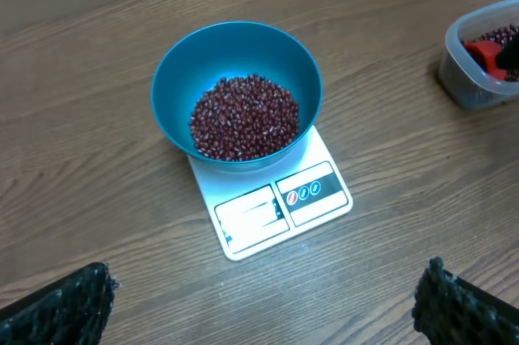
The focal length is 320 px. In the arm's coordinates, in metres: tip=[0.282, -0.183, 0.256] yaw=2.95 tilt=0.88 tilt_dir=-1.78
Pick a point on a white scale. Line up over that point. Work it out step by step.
White scale: at (270, 202)
Going straight down, the gripper lands at: (262, 304)
Offset right in the picture ≈ 0.005 m
Offset up in the picture ≈ 0.104 m
Picture right, in the arm's axes = (cos(yaw), sin(yaw)) = (cos(2.95), sin(2.95)) = (-0.982, 0.190)
Picture up, in the arm's axes = (-sin(yaw), cos(yaw)) = (-0.190, -0.982)
Move = offset right × picture right + offset up × picture up = 0.005 × (-0.982, 0.190) + 0.104 × (-0.190, -0.982) = (-0.025, -0.101) m
Target = tip + move = (0.282, -0.183) + (-0.025, -0.101) = (0.257, -0.284) m
Length of the move = √((-0.025)² + (-0.101)²) = 0.104 m
Lined up before the move (within 0.02 m)? 0.104 ≥ 0.02, so no
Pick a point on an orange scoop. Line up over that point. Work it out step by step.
Orange scoop: at (484, 49)
Going straight down, the gripper lands at: (262, 304)
Offset right in the picture ≈ 0.253 m
Offset up in the picture ≈ 0.276 m
Picture right, in the arm's axes = (cos(yaw), sin(yaw)) = (cos(2.95), sin(2.95)) = (-0.982, 0.190)
Picture up, in the arm's axes = (-sin(yaw), cos(yaw)) = (-0.190, -0.982)
Move = offset right × picture right + offset up × picture up = 0.253 × (-0.982, 0.190) + 0.276 × (-0.190, -0.982) = (-0.301, -0.223) m
Target = tip + move = (0.282, -0.183) + (-0.301, -0.223) = (-0.019, -0.406) m
Length of the move = √((-0.301)² + (-0.223)²) = 0.375 m
Lined up before the move (within 0.02 m)? 0.375 ≥ 0.02, so no
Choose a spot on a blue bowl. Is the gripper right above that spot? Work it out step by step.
Blue bowl: at (230, 49)
Going straight down, the gripper lands at: (262, 304)
Offset right in the picture ≈ -0.044 m
Offset up in the picture ≈ 0.267 m
Picture right, in the arm's axes = (cos(yaw), sin(yaw)) = (cos(2.95), sin(2.95)) = (-0.982, 0.190)
Picture up, in the arm's axes = (-sin(yaw), cos(yaw)) = (-0.190, -0.982)
Move = offset right × picture right + offset up × picture up = -0.044 × (-0.982, 0.190) + 0.267 × (-0.190, -0.982) = (-0.008, -0.271) m
Target = tip + move = (0.282, -0.183) + (-0.008, -0.271) = (0.274, -0.454) m
Length of the move = √((-0.008)² + (-0.271)²) = 0.271 m
Lined up (within 0.02 m)? 0.271 ≥ 0.02, so no
